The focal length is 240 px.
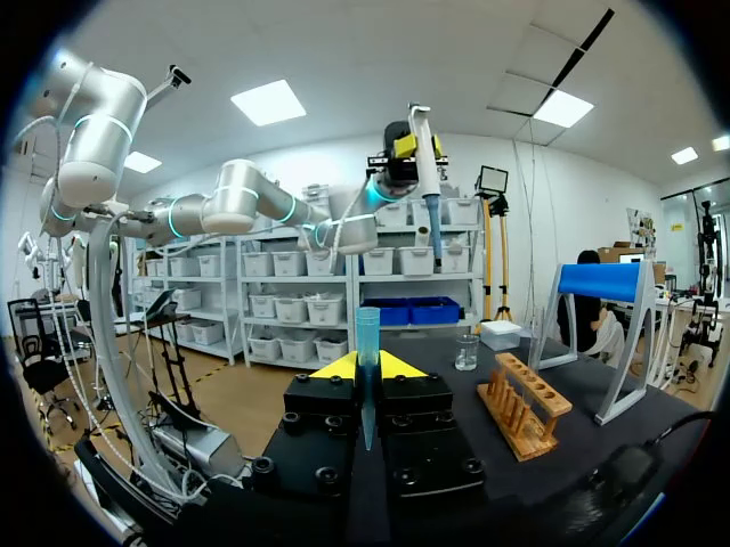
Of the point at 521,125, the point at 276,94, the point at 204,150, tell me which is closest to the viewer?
the point at 276,94

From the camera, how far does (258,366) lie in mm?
2235

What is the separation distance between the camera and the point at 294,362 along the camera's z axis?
7.032 ft

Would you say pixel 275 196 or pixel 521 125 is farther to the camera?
pixel 521 125

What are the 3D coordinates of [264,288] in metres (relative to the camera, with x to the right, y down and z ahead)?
(-1.257, 0.264, 2.659)

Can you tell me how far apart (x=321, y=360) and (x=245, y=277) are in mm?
1112

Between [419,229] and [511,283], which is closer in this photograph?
[419,229]

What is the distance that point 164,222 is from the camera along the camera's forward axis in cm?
47.0

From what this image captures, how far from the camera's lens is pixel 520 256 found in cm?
239.2

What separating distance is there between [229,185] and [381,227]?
63.76 inches

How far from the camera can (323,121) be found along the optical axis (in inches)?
89.86

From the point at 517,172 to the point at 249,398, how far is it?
3.69 metres

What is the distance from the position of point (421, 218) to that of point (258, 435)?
6.935ft

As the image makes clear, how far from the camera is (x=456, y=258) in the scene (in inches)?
77.27

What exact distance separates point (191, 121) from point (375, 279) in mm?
2688

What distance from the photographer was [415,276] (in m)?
1.99

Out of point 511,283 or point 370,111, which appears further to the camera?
point 511,283

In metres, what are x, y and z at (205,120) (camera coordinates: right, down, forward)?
(-1.805, -1.611, 1.815)

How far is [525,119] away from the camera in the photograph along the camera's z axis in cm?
191.9

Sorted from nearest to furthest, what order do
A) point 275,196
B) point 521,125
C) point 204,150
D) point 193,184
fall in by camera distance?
point 275,196
point 521,125
point 204,150
point 193,184

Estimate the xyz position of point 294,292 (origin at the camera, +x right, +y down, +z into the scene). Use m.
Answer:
(-0.842, 0.288, 2.599)

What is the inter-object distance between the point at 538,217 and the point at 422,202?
1.65 meters

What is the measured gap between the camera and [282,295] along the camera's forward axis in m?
2.41
